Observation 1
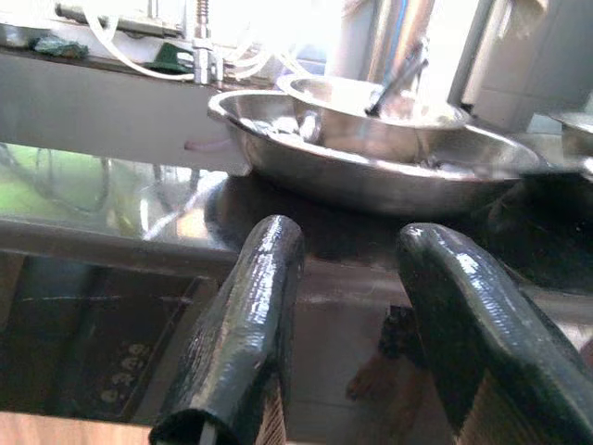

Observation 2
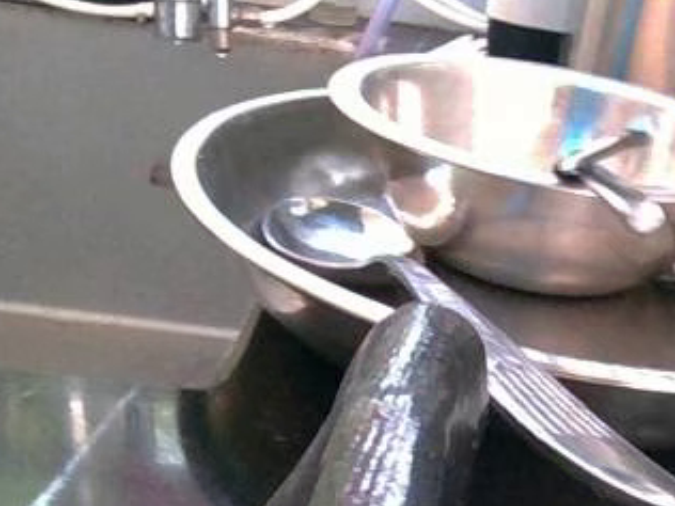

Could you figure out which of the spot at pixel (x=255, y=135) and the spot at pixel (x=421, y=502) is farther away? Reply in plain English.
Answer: Ranking the spot at pixel (x=255, y=135) and the spot at pixel (x=421, y=502) by depth, the farther comes out as the spot at pixel (x=255, y=135).
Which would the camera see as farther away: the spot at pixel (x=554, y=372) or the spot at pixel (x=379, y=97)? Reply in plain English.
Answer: Of the two, the spot at pixel (x=554, y=372) and the spot at pixel (x=379, y=97), the farther is the spot at pixel (x=379, y=97).
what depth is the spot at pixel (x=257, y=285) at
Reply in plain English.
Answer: The spot at pixel (x=257, y=285) lies at roughly 17.6 centimetres from the camera.
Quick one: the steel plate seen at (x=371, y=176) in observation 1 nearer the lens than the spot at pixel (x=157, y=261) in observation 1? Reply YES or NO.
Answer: NO
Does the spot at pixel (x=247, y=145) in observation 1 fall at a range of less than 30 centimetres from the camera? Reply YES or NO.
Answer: YES
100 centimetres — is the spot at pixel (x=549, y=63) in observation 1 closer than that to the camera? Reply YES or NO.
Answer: YES
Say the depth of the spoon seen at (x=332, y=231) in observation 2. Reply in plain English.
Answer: In camera coordinates, the spoon seen at (x=332, y=231) in observation 2 has a depth of 21.7 centimetres.
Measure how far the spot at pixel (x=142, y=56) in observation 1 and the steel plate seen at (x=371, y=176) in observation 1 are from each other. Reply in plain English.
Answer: The spot at pixel (x=142, y=56) in observation 1 and the steel plate seen at (x=371, y=176) in observation 1 sit about 57.0 centimetres from each other.
